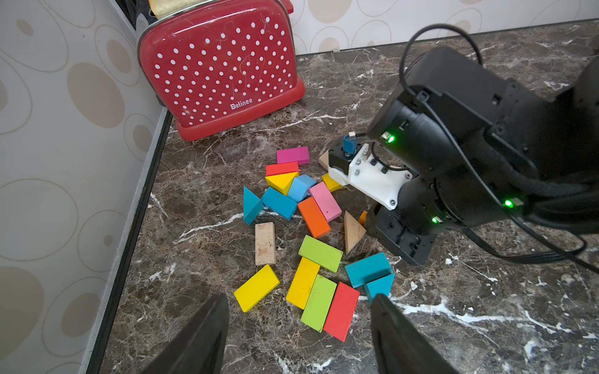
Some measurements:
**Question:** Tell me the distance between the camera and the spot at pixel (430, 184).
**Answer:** 18.6 cm

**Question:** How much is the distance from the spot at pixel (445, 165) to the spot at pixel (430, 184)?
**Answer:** 4.5 cm

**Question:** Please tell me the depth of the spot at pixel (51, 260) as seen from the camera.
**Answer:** 30.4 cm

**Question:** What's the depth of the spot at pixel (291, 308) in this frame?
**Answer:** 29.5 cm

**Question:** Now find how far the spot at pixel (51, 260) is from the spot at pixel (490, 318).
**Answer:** 61.2 cm

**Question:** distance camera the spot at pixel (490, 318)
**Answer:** 26.9 cm

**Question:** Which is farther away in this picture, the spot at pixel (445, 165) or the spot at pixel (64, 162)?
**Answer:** the spot at pixel (64, 162)

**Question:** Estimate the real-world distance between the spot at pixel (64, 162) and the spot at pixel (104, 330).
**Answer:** 25.2 cm

